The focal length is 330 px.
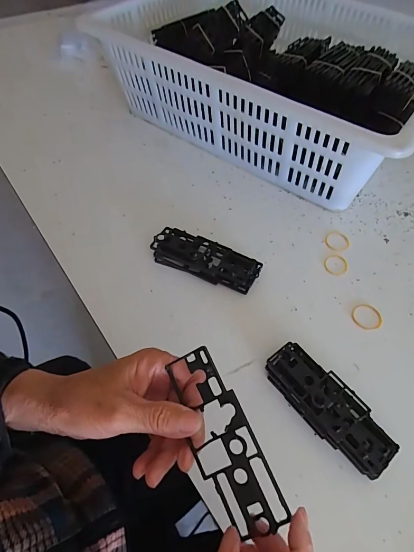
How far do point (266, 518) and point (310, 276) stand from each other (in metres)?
0.26

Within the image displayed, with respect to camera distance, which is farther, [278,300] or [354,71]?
[354,71]

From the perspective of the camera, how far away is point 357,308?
372mm

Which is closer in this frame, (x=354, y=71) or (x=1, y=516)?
(x=1, y=516)

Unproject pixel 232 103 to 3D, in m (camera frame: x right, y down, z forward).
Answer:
(0.033, -0.220, 0.419)

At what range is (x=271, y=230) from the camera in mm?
432

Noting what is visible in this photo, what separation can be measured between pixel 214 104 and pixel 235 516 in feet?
1.47

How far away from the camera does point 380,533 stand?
0.26m

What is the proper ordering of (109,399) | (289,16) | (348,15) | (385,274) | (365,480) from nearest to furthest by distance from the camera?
(109,399) < (365,480) < (385,274) < (348,15) < (289,16)

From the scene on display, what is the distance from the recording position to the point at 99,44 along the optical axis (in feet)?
2.08

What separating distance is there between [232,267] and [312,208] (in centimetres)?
17.1

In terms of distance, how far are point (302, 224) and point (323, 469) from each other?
0.29 m

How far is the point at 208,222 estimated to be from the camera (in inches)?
17.51

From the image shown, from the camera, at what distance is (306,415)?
294 millimetres

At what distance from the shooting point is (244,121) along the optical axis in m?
0.43

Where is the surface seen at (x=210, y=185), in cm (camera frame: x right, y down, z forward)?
(0.7, -13.4, 48.7)

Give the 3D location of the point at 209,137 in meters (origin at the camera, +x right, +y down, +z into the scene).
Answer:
(0.005, -0.213, 0.507)

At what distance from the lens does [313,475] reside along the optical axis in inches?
10.99

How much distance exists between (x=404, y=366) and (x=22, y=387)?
1.147ft

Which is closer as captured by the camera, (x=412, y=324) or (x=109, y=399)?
(x=109, y=399)

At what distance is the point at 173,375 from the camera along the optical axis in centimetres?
24.6

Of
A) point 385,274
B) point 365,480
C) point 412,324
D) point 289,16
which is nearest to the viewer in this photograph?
point 365,480

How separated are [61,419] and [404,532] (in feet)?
0.91
